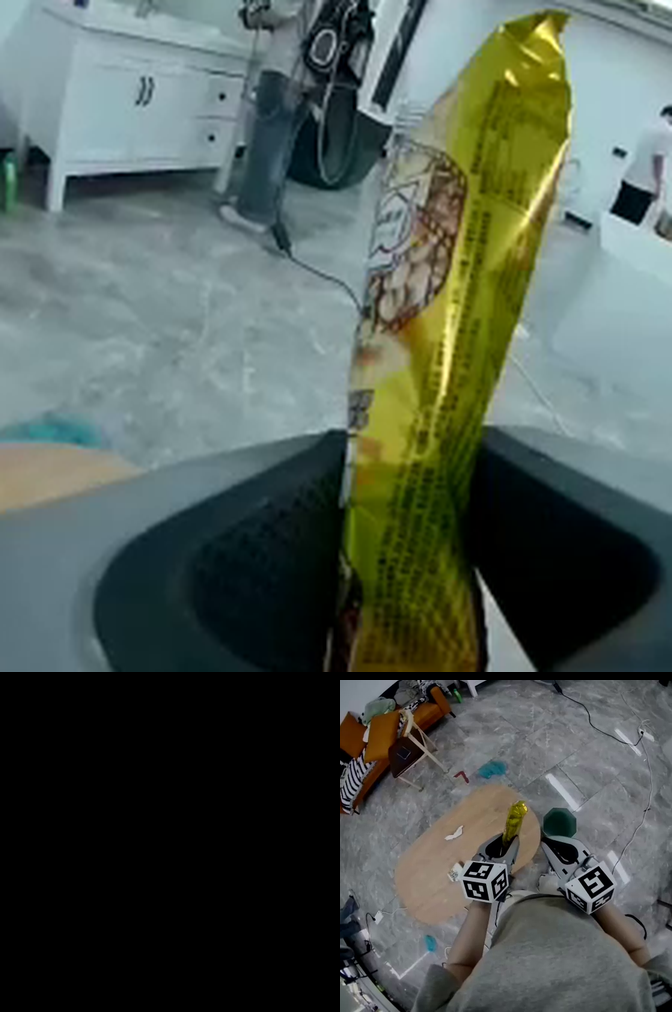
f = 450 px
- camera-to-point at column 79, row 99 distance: 4.8 feet
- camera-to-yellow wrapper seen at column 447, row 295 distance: 0.3 feet
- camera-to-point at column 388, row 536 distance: 0.3 feet
